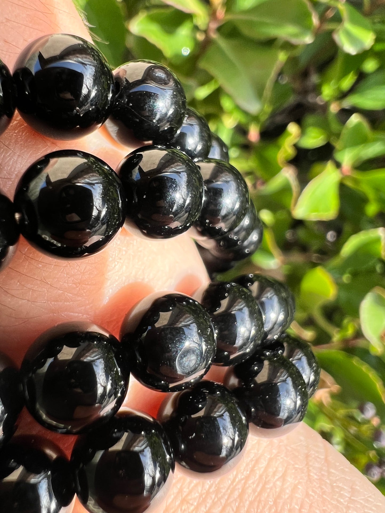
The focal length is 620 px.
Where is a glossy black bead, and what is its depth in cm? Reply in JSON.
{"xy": [74, 378], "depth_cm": 5.5}
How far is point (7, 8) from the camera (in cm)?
6.2
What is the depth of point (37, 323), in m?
0.060
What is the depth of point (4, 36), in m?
0.061
